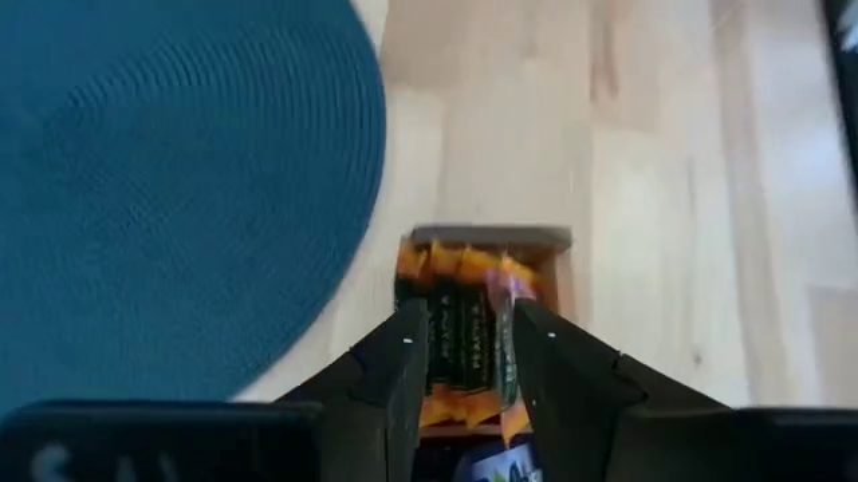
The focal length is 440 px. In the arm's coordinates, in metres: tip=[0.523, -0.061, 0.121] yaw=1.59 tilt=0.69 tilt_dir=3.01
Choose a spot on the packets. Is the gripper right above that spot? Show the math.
Packets: at (463, 301)
Going straight down, the gripper lands at: (442, 345)
Offset right in the image: about 0.008 m
Offset up in the image: about 0.016 m
Image right, in the arm's axes = (cos(yaw), sin(yaw)) = (cos(1.59), sin(1.59)) = (-0.019, 1.000)
Image up, in the arm's axes = (-sin(yaw), cos(yaw)) = (-1.000, -0.019)
Move = offset right * image right + offset up * image up = 0.008 * (-0.019, 1.000) + 0.016 * (-1.000, -0.019) = (-0.016, 0.008) m
Target = tip + move = (0.523, -0.061) + (-0.016, 0.008) = (0.507, -0.053) m
Length of the move = sqrt((-0.016)^2 + 0.008^2) = 0.018 m
Lined up (within 0.02 m)? 0.018 < 0.02, so yes
